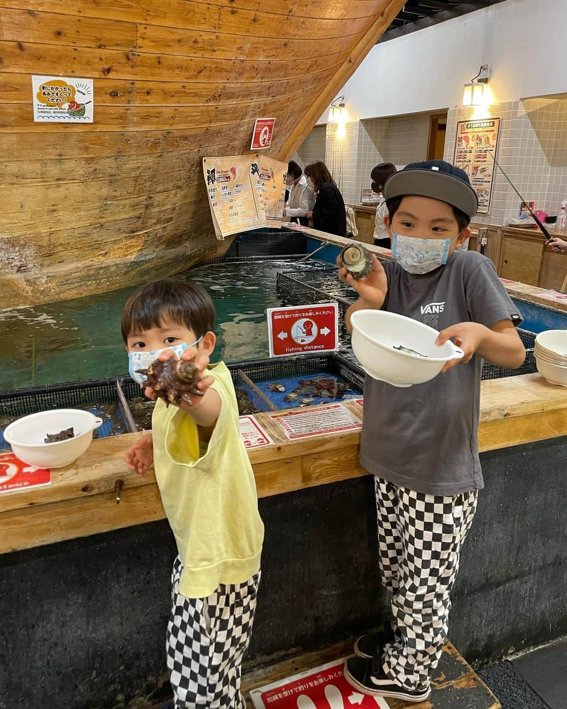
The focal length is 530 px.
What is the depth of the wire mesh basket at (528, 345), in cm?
247.7
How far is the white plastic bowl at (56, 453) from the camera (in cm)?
133.6
